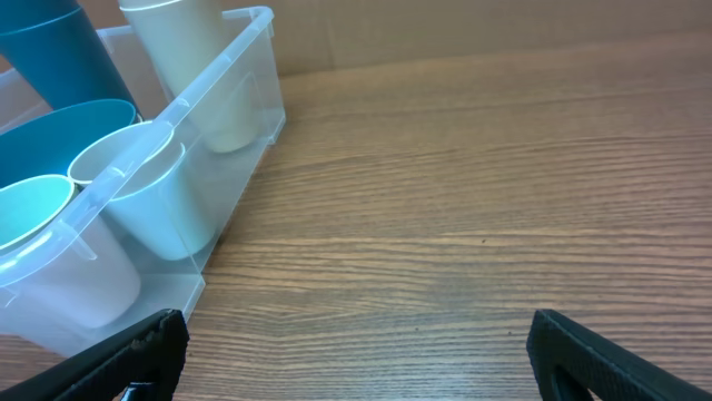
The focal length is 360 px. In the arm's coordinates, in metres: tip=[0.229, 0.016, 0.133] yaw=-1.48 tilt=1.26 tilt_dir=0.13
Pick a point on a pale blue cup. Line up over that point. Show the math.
Pale blue cup: at (36, 198)
Where the gripper would land: below the image
Offset right in the image ≈ -0.233 m
Offset up in the image ≈ 0.140 m
Image right, in the arm's axes = (cos(yaw), sin(yaw)) = (cos(-1.48), sin(-1.48)) = (0.091, -0.996)
Image up, in the arm's axes = (-sin(yaw), cos(yaw)) = (0.996, 0.091)
Move = offset right × image right + offset up × image up = -0.233 × (0.091, -0.996) + 0.140 × (0.996, 0.091) = (0.118, 0.245) m
Target = tip + move = (0.229, 0.016) + (0.118, 0.245) = (0.347, 0.261) m
Length of the move = √(0.118² + 0.245²) = 0.272 m
Lined up before moving (within 0.02 m)? 0.272 ≥ 0.02, so no
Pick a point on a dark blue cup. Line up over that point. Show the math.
Dark blue cup: at (42, 144)
Where the gripper would land: below the image
Offset right in the image ≈ -0.344 m
Offset up in the image ≈ 0.271 m
Image right, in the arm's axes = (cos(yaw), sin(yaw)) = (cos(-1.48), sin(-1.48)) = (0.091, -0.996)
Image up, in the arm's axes = (-sin(yaw), cos(yaw)) = (0.996, 0.091)
Move = offset right × image right + offset up × image up = -0.344 × (0.091, -0.996) + 0.271 × (0.996, 0.091) = (0.239, 0.367) m
Target = tip + move = (0.229, 0.016) + (0.239, 0.367) = (0.468, 0.383) m
Length of the move = √(0.239² + 0.367²) = 0.438 m
Lined up before moving (within 0.02 m)? 0.438 ≥ 0.02, so no
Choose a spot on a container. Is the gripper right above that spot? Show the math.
Container: at (68, 243)
Where the gripper would land: below the image
Offset right in the image ≈ -0.139 m
Offset up in the image ≈ 0.064 m
Image right, in the arm's axes = (cos(yaw), sin(yaw)) = (cos(-1.48), sin(-1.48)) = (0.091, -0.996)
Image up, in the arm's axes = (-sin(yaw), cos(yaw)) = (0.996, 0.091)
Move = offset right × image right + offset up × image up = -0.139 × (0.091, -0.996) + 0.064 × (0.996, 0.091) = (0.051, 0.144) m
Target = tip + move = (0.229, 0.016) + (0.051, 0.144) = (0.280, 0.160) m
Length of the move = √(0.051² + 0.144²) = 0.153 m
Lined up (within 0.02 m)? 0.153 ≥ 0.02, so no
